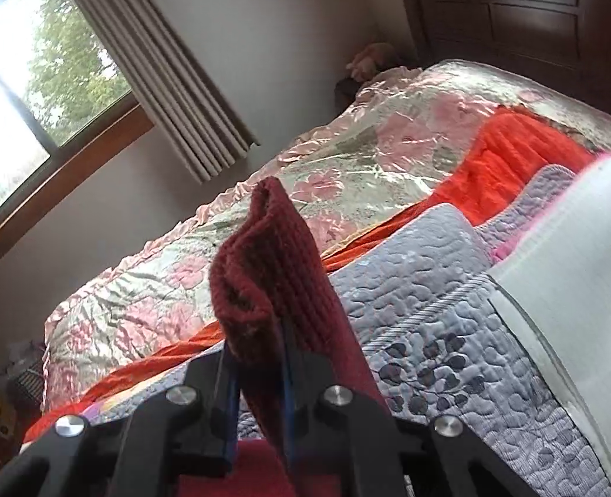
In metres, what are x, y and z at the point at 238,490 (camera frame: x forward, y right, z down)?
(0.372, -0.074, 0.304)

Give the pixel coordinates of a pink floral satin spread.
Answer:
(218, 231)

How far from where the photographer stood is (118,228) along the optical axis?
1.830m

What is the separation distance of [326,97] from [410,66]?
49.1cm

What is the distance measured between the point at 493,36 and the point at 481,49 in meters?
0.087

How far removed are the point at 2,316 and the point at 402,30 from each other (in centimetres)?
300.1

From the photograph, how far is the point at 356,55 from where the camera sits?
1761 millimetres

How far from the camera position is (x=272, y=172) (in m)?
1.310

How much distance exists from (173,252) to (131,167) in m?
0.738

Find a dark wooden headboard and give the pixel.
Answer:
(533, 7)

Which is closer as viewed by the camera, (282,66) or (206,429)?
(206,429)

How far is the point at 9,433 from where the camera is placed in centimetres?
164.5

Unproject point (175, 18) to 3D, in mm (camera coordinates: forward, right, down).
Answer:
(1324, -559, -1053)

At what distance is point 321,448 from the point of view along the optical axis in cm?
7.3

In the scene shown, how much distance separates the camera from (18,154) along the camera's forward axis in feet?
4.891

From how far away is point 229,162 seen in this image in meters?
1.724

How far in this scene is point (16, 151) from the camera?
57.96 inches

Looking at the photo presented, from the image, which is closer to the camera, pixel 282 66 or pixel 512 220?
pixel 512 220

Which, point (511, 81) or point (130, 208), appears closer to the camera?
point (511, 81)
